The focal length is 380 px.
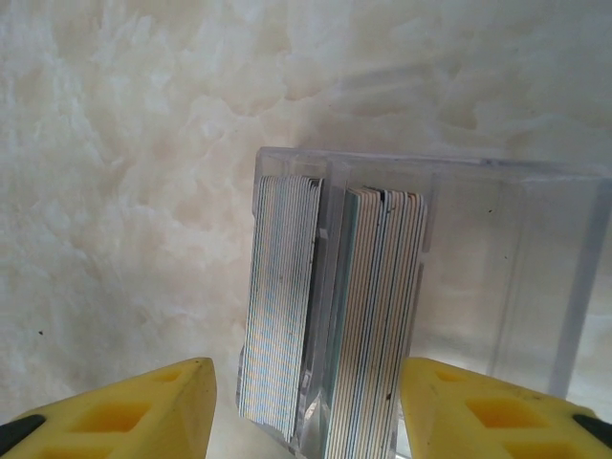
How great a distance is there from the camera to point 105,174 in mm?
264

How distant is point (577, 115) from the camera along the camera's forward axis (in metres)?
0.120

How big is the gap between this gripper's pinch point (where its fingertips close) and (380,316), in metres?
0.025

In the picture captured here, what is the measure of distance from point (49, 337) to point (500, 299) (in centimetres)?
36.3

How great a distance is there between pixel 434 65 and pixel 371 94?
0.027 metres

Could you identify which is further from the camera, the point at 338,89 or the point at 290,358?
the point at 338,89

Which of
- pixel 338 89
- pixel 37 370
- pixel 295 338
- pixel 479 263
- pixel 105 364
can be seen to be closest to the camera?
pixel 295 338

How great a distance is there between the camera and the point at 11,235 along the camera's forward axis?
0.356 m

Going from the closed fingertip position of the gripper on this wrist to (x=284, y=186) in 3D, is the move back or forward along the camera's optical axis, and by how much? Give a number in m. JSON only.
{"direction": "forward", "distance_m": 0.019}

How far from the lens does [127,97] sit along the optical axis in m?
0.243

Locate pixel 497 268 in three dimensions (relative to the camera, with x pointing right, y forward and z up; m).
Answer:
(0.070, 0.136, -0.013)

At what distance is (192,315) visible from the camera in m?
0.226

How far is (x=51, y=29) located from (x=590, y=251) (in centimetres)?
37.3

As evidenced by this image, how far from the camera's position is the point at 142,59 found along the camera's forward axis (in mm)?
233

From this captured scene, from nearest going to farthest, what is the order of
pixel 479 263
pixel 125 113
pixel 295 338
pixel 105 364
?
1. pixel 295 338
2. pixel 479 263
3. pixel 125 113
4. pixel 105 364

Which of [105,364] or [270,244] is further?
[105,364]

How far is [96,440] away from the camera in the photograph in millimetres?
58

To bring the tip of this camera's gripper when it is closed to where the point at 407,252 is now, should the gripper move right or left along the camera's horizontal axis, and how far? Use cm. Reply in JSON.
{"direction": "right", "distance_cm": 2.7}

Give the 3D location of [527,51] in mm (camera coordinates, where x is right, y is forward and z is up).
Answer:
(75, 126, 62)

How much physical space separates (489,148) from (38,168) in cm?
34.6

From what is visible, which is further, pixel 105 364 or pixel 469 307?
pixel 105 364

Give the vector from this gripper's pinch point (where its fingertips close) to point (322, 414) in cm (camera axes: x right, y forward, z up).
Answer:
(0.4, 1.7, -1.8)

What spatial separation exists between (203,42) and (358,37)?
0.094 m

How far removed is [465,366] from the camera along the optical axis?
0.145 m

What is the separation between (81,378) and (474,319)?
0.309 m

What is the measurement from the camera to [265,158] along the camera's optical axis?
0.188 meters

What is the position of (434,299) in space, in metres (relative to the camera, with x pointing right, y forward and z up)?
(0.051, 0.150, -0.026)
